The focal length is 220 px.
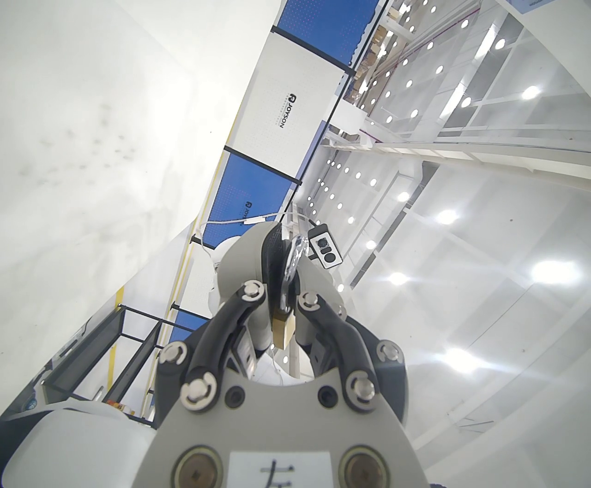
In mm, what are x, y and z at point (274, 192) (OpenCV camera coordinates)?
(-177, -698, 2949)

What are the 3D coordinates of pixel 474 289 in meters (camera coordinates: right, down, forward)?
(3.107, 0.756, 3.520)

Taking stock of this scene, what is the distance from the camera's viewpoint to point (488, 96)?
3790 millimetres

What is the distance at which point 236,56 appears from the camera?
0.37m

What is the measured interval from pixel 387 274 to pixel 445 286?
1277mm

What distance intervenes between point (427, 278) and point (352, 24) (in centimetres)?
420.4

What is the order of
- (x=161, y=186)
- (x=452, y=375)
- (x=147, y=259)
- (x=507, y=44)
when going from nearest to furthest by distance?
(x=161, y=186)
(x=147, y=259)
(x=452, y=375)
(x=507, y=44)

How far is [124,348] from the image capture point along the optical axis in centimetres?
252.3

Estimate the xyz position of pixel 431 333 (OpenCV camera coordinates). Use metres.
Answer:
(2.623, 1.614, 3.901)

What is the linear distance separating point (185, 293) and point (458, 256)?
4974 millimetres

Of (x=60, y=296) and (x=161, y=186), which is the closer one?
(x=60, y=296)

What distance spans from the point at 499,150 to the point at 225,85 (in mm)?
4917

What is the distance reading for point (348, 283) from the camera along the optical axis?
610.6cm

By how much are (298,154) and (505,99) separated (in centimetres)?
404.7

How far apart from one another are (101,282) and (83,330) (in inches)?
64.01

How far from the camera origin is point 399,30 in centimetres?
562.0

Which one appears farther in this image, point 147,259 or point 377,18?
point 377,18

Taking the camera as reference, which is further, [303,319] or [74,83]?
[74,83]

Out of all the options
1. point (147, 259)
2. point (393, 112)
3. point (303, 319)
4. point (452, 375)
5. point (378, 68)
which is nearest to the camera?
point (303, 319)

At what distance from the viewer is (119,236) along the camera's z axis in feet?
0.96

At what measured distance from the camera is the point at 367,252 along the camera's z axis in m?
5.82

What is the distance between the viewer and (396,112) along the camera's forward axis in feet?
19.27

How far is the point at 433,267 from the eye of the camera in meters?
4.25
